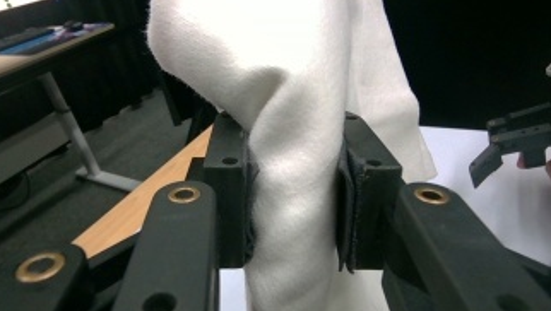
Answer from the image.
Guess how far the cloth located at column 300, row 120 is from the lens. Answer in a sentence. Measured from the camera, the cloth located at column 300, row 120 is 0.08 meters away.
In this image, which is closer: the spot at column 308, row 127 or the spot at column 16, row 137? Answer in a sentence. Comparing the spot at column 308, row 127 with the spot at column 16, row 137, the nearer to the camera is the spot at column 308, row 127.
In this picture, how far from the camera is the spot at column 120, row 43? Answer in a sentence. The estimated depth of the spot at column 120, row 43 from the camera is 2.47 meters.
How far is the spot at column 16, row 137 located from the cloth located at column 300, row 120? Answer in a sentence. The distance of the spot at column 16, row 137 from the cloth located at column 300, row 120 is about 1.85 meters.
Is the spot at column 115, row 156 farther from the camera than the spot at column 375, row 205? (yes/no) yes
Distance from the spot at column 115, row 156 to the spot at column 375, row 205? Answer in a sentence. Measured point to point, the spot at column 375, row 205 and the spot at column 115, row 156 are 2.21 meters apart.
